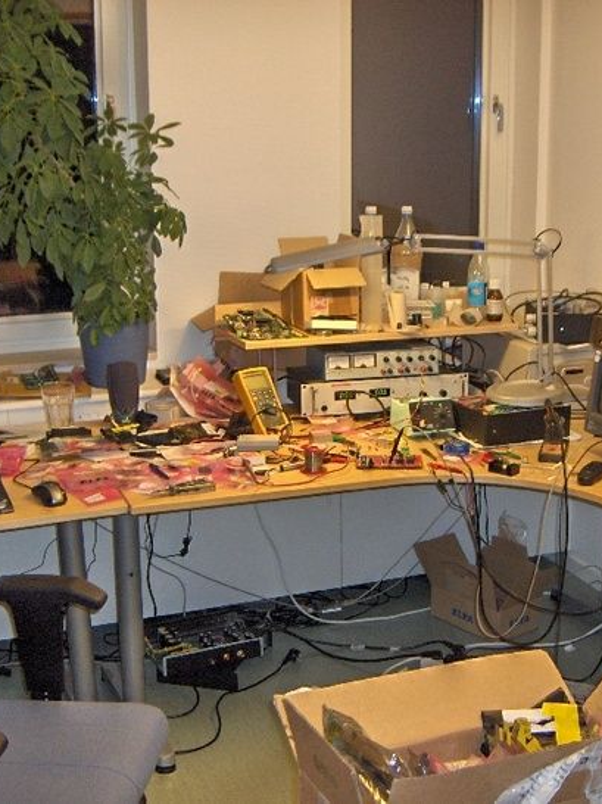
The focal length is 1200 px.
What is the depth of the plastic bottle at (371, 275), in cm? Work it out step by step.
Endpoints: (371, 205), (374, 329)
Real size ≈ 33.7 cm
Size in the image = √((374 - 371)² + (329 - 205)²) = 124 px
Distance = focal length · real size / size in the image = 1200 · 33.7 / 124 = 326.1 cm
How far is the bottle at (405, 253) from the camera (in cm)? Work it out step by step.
Endpoints: (409, 205), (406, 300)
Real size ≈ 26.4 cm
Size in the image = √((409 - 406)² + (300 - 205)²) = 95 px
Distance = focal length · real size / size in the image = 1200 · 26.4 / 95 = 333.5 cm
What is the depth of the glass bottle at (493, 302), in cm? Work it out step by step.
Endpoints: (496, 277), (494, 321)
Real size ≈ 12.6 cm
Size in the image = √((496 - 494)² + (321 - 277)²) = 44 px
Distance = focal length · real size / size in the image = 1200 · 12.6 / 44 = 343.6 cm
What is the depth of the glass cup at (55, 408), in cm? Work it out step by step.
Endpoints: (57, 381), (57, 429)
Real size ≈ 11.7 cm
Size in the image = 429 - 381 = 48 px
Distance = focal length · real size / size in the image = 1200 · 11.7 / 48 = 292.5 cm
